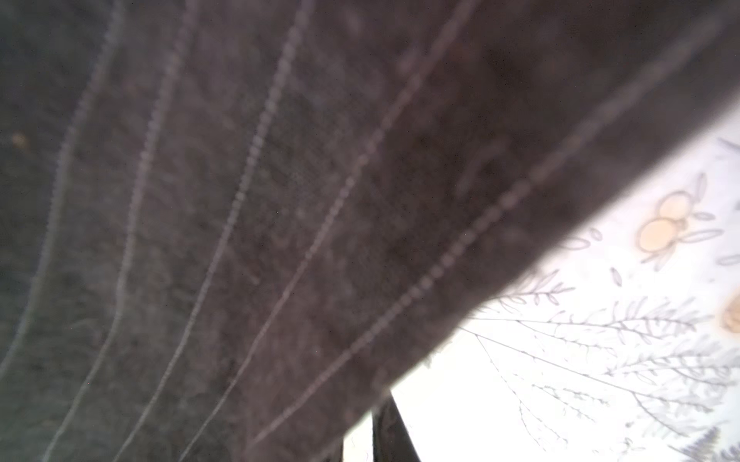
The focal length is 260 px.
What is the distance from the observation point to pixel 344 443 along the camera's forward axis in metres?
0.07

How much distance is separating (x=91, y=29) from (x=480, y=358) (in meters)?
0.13

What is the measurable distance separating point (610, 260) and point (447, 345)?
5.3 cm

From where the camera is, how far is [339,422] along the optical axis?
0.253 ft

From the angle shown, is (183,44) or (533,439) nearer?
(183,44)

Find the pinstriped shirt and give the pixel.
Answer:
(280, 201)

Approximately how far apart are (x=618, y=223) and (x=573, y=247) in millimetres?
12

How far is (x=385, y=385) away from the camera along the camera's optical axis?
0.254ft

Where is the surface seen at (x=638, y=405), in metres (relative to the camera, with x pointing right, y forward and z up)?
(0.101, 0.094, -0.056)

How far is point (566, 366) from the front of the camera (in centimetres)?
8.9

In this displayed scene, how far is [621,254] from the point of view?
0.243ft

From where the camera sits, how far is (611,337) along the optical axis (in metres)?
0.08

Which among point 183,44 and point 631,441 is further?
point 631,441

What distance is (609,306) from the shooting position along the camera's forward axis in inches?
3.15

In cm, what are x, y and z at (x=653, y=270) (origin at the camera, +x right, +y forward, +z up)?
(8.5, 7.5, -0.8)

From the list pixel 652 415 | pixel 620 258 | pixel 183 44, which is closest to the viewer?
pixel 183 44

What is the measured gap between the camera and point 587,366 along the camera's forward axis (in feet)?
0.29
